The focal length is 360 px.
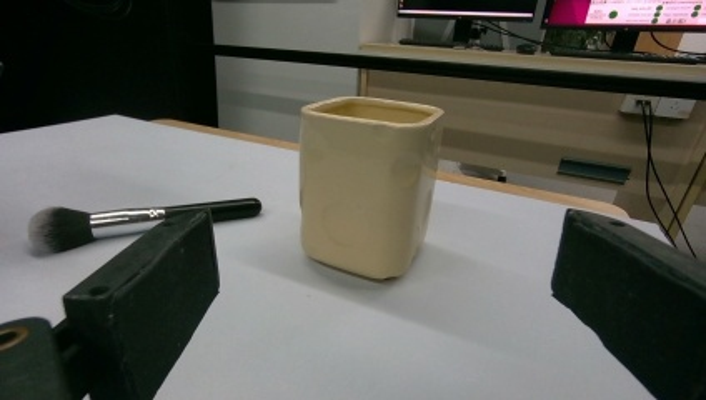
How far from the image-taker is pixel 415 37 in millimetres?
2020

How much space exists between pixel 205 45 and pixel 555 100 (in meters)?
1.33

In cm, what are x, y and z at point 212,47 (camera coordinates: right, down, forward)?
(-55.5, -60.2, 142.7)

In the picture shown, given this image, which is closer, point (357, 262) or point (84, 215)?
point (357, 262)

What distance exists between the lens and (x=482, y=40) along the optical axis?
184.8cm

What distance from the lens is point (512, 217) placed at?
0.35 meters

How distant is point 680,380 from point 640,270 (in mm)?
19

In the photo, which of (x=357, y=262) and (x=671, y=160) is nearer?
(x=357, y=262)

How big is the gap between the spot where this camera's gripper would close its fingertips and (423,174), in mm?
118

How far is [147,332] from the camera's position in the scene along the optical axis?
64 millimetres

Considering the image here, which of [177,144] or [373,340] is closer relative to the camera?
[373,340]

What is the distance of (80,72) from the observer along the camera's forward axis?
1140mm

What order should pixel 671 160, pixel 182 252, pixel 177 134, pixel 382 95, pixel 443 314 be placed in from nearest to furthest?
pixel 182 252 → pixel 443 314 → pixel 177 134 → pixel 671 160 → pixel 382 95

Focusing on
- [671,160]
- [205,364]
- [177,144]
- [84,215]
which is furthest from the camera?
[671,160]

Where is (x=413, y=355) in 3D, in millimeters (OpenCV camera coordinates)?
(32, 82, 191)

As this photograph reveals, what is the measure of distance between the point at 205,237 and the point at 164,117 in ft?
5.21

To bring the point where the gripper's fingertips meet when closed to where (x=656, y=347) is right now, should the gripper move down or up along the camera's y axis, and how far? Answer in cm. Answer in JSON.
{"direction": "down", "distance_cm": 2.1}

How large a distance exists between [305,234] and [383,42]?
1.57 metres

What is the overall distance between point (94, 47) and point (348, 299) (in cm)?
136.6

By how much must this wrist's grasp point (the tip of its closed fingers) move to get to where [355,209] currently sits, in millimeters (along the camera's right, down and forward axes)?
(-7, -1, 111)

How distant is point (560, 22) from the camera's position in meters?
1.44

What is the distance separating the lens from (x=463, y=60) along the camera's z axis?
3.662 feet

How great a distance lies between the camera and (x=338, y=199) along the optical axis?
0.23m

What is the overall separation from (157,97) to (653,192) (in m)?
1.81

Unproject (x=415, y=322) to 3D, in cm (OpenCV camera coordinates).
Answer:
(3.7, 7.2, 21.3)

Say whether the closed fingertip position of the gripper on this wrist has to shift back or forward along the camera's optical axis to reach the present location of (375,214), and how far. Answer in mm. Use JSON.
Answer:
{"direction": "forward", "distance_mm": 107}

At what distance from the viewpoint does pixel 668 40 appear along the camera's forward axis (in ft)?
4.46
